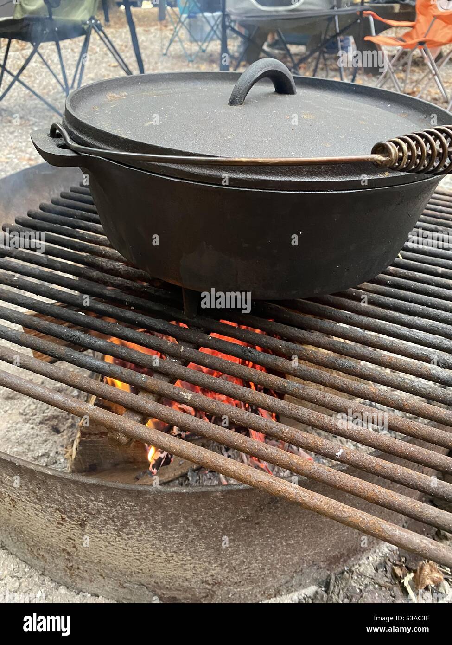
the pot rim tip-to-tip length: 11.8 inches
the pot rim range from camera: 20.1 inches
